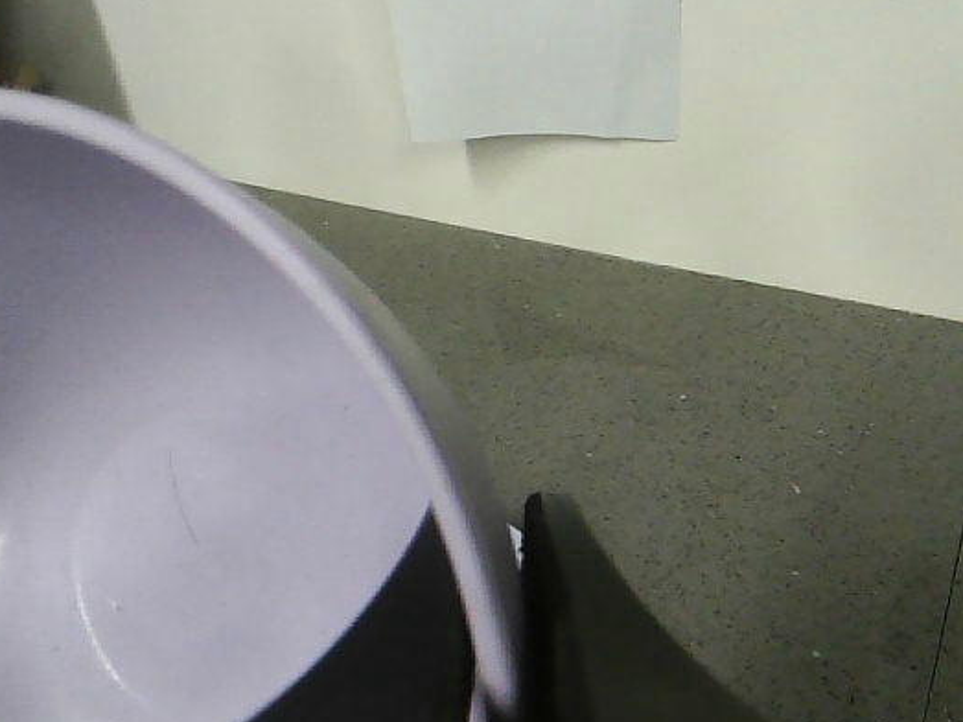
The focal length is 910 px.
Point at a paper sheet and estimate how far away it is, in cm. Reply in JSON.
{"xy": [534, 24], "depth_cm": 64.1}
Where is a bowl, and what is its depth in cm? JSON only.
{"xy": [139, 527], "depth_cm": 15.4}
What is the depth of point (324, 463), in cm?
14.2
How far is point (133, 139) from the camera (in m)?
0.098
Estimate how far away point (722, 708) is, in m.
0.071
